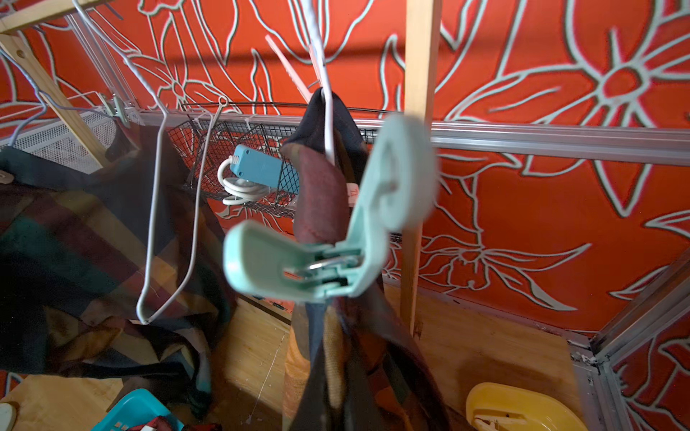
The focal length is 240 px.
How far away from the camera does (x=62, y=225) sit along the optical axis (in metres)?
0.37

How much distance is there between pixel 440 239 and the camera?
20.82 inches

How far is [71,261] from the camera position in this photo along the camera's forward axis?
38.4 cm

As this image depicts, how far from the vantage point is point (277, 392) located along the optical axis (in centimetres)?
48.8

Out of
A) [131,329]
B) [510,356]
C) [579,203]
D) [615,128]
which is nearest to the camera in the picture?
[615,128]

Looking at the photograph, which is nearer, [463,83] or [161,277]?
[463,83]

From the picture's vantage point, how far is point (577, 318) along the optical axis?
497 mm

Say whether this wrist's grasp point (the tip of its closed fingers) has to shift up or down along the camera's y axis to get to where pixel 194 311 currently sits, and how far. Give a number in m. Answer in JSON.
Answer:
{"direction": "down", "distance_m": 0.142}

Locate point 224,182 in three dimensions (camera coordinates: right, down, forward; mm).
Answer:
(-184, -42, 395)

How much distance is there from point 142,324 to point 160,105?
51.2 centimetres

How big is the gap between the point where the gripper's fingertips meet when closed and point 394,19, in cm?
39.0

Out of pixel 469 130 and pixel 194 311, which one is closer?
pixel 469 130

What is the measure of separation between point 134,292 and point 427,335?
0.59 meters

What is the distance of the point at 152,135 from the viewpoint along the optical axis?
1.680 feet

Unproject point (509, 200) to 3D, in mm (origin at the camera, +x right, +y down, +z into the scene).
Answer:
(297, -15, 417)

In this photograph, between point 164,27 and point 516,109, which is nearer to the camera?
point 516,109

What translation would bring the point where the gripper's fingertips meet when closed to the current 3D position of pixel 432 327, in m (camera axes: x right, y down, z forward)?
(0.215, 0.196, 0.450)

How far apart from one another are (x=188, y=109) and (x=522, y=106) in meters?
0.71

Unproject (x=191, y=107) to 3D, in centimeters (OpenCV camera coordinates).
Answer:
(-37.1, -24.4, 61.4)

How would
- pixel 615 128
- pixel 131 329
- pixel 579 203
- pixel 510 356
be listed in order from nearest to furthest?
pixel 615 128 → pixel 579 203 → pixel 131 329 → pixel 510 356

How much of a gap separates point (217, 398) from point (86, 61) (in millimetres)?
819

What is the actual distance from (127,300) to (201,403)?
0.747 ft

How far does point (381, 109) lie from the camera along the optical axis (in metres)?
0.41

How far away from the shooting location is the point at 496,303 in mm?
563

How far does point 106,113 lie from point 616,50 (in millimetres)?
758

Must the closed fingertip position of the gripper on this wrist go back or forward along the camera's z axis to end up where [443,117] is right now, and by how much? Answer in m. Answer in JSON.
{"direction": "forward", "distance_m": 0.285}

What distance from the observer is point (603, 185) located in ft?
1.14
